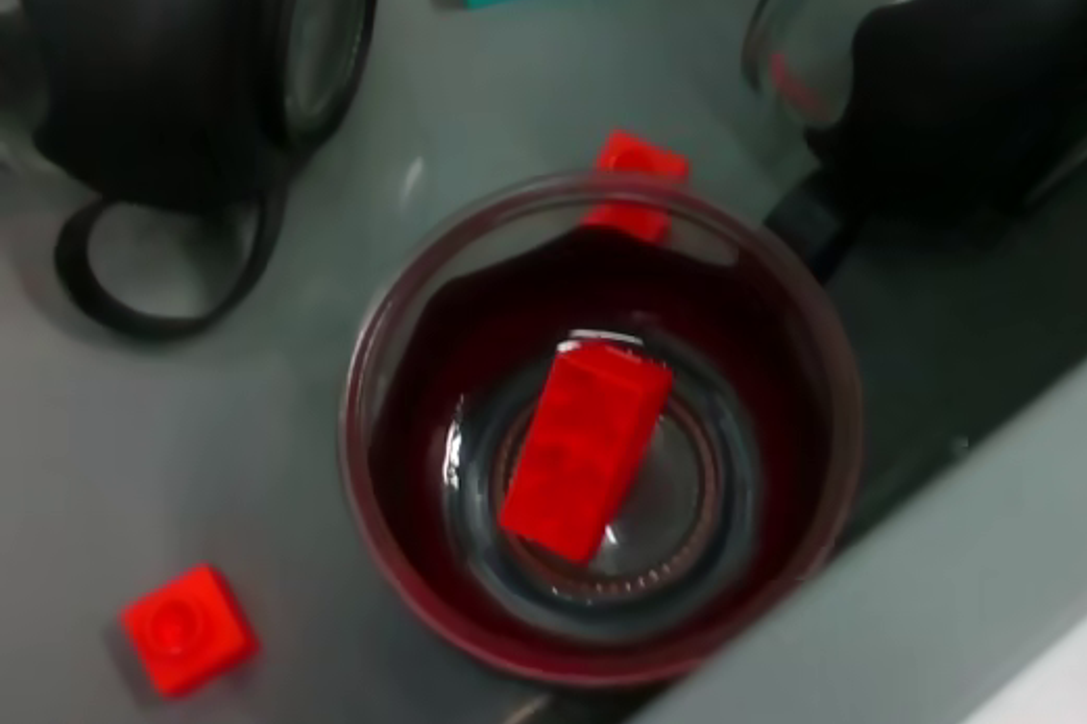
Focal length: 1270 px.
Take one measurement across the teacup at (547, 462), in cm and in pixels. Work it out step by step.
Actual size ≈ 7.6 cm
Opposite edges: (392, 584), (801, 263)
Apparent size = √((801 − 392)² + (584 − 263)²) = 520 px
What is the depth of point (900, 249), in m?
0.24
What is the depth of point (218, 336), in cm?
23.3
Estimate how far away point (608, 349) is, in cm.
21.5
